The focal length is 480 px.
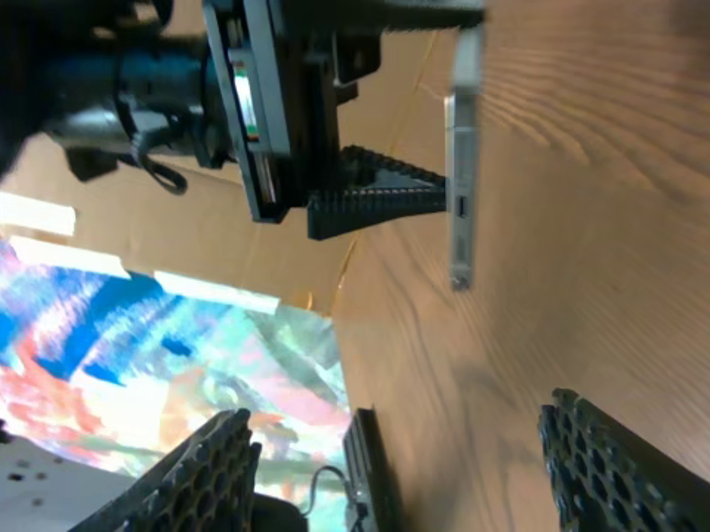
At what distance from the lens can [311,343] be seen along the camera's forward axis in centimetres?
103.3

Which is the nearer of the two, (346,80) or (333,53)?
(333,53)

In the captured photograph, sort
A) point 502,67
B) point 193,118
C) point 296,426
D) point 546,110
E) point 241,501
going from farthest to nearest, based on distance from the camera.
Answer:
1. point 296,426
2. point 502,67
3. point 546,110
4. point 193,118
5. point 241,501

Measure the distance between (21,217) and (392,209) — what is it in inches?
33.91

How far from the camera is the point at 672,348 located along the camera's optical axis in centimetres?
24.9

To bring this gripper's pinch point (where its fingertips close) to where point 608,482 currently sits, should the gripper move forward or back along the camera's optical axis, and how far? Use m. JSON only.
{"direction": "back", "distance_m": 0.034}

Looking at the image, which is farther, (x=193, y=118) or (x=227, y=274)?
(x=227, y=274)

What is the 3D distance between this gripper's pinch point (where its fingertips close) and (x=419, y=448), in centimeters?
42.8

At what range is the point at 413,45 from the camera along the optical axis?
2.503 feet

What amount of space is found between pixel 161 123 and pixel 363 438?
47.3cm

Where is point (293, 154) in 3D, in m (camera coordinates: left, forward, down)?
(0.025, 0.200, -0.046)

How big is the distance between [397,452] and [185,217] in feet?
1.88

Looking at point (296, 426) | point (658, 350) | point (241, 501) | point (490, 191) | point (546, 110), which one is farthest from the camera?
point (296, 426)

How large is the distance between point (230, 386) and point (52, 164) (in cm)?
54.5

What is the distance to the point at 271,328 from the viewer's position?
100.8 cm

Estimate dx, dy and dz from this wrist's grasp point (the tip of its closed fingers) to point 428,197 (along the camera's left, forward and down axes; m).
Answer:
(-0.029, 0.127, -0.066)

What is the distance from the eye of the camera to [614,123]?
0.33 m

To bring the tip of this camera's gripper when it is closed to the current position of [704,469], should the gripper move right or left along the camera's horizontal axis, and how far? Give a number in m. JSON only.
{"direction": "right", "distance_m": 0.161}

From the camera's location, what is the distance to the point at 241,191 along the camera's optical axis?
0.87 metres

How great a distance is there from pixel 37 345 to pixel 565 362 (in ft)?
3.28

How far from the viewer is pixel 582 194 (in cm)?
34.9

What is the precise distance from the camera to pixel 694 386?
0.23 m

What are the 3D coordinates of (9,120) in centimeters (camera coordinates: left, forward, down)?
(14.9, 21.3, -6.3)

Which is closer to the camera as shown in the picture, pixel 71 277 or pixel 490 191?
pixel 490 191

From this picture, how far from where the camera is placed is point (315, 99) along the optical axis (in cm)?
22.8

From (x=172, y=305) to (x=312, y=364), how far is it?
315 millimetres

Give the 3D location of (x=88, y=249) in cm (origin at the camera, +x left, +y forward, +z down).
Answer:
(47.8, 88.4, -3.1)
